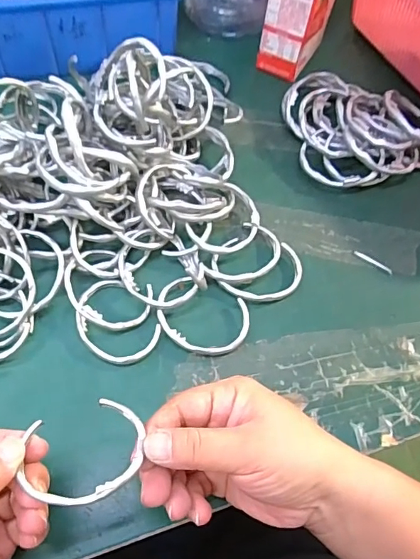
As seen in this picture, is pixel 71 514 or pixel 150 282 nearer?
pixel 71 514

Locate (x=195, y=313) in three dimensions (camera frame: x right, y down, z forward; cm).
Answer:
(-1.2, 2.8, 34.6)

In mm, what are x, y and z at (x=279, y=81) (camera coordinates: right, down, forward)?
(62, -180, 484)

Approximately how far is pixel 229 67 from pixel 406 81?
0.16 m

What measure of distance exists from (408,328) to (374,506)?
0.16 metres

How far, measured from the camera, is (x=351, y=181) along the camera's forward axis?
1.338 ft

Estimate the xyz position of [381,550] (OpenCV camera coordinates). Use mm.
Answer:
(93, 147, 237)

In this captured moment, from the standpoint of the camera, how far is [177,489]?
0.773ft

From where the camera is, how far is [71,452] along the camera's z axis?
11.02 inches

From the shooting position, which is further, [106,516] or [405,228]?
[405,228]

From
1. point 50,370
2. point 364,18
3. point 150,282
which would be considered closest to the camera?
point 50,370

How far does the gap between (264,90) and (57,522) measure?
0.41 meters

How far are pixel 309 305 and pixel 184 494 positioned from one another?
0.580 feet

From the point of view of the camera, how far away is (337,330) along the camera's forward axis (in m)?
0.35

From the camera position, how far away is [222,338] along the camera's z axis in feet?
1.10

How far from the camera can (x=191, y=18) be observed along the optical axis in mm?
511

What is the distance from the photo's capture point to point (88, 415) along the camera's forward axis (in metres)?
0.29

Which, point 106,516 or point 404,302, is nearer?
point 106,516

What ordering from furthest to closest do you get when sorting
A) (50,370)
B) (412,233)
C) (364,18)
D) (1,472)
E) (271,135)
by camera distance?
(364,18) > (271,135) > (412,233) > (50,370) > (1,472)

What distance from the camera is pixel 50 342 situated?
0.32 meters

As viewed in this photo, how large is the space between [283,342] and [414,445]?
0.84m

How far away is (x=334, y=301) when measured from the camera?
36.0 centimetres

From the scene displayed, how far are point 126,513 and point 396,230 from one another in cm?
30.6
